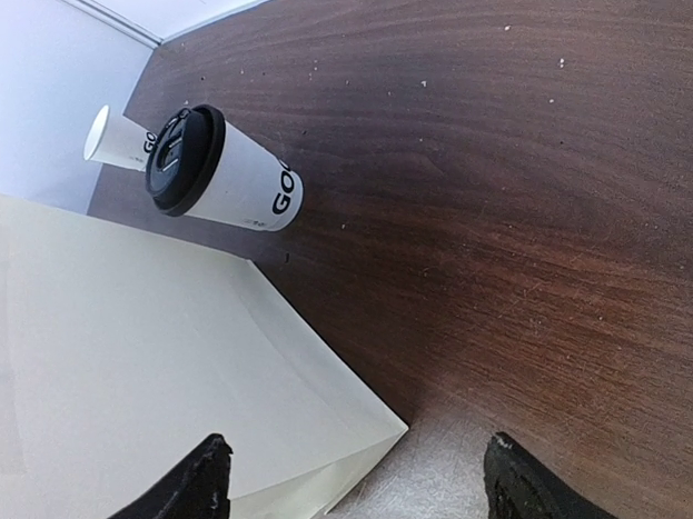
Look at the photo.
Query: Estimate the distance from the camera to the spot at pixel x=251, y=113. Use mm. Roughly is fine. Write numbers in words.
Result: Four hundred eight millimetres.
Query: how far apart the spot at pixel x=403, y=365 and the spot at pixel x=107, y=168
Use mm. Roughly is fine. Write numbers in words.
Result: Seven hundred eighty-three millimetres.
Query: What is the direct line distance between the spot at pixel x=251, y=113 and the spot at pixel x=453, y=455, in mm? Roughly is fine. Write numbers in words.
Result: Three hundred ninety-six millimetres.
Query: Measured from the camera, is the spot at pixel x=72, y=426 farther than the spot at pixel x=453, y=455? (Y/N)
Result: N.
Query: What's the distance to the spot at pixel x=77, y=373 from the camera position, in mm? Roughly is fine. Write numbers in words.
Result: One hundred twenty-six millimetres.
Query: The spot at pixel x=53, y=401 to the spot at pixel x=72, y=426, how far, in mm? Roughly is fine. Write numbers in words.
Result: Thirteen millimetres.
